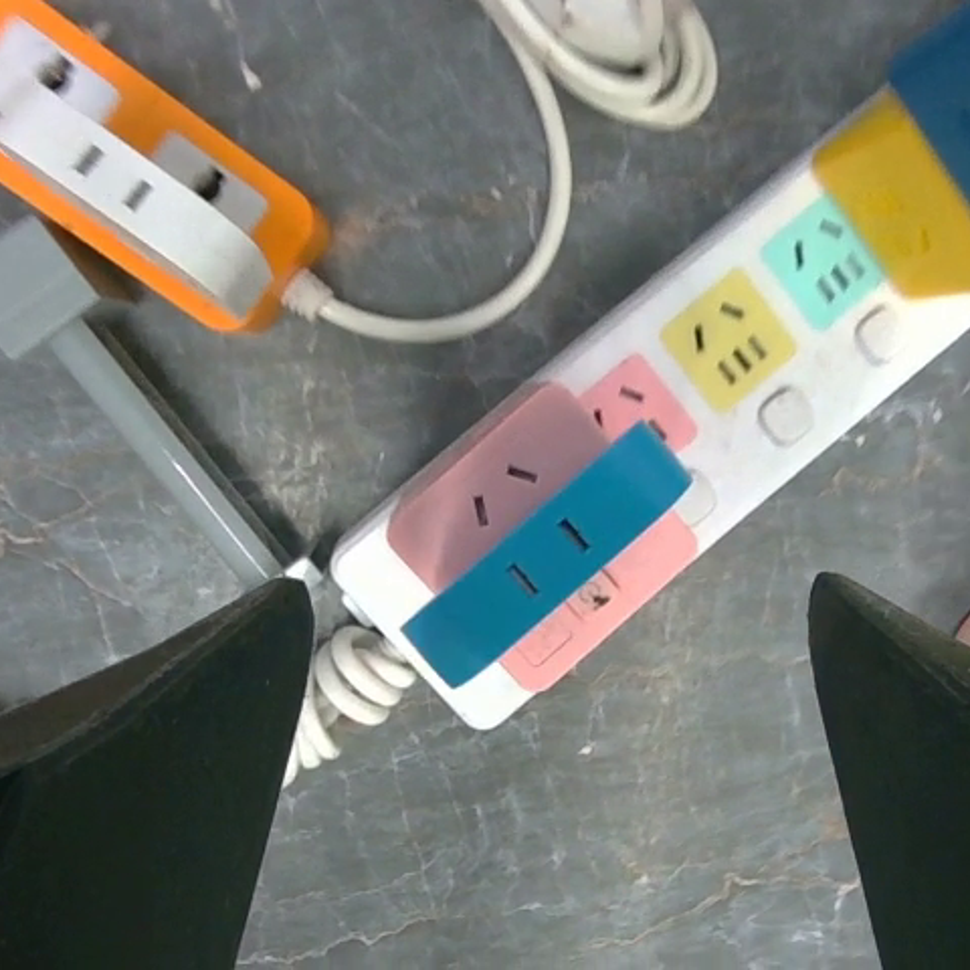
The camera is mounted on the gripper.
Switching this landscape shot to portrait by rotating it 90 degrees to the right, is the pink adapter @ (x=506, y=471) below or above the orange power strip @ (x=63, y=152)?
A: below
B: above
A: below
To bring the pink adapter @ (x=506, y=471) horizontally closer to the orange power strip @ (x=63, y=152), is moving it leftward in the image the wrong way?
A: yes
B: no
B: no
